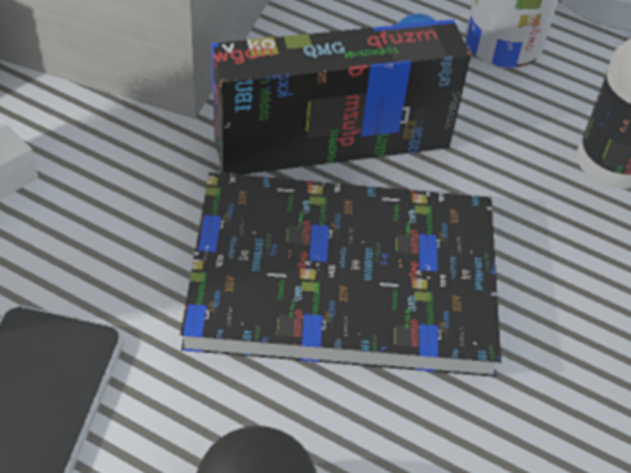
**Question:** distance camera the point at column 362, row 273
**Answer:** Approx. 659 millimeters

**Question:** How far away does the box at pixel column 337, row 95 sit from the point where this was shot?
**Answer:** Approx. 687 millimeters

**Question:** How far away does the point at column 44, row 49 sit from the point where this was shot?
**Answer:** Approx. 761 millimeters

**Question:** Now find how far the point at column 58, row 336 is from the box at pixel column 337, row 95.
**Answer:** Approx. 240 millimeters

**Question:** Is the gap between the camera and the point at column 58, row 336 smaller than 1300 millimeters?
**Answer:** Yes

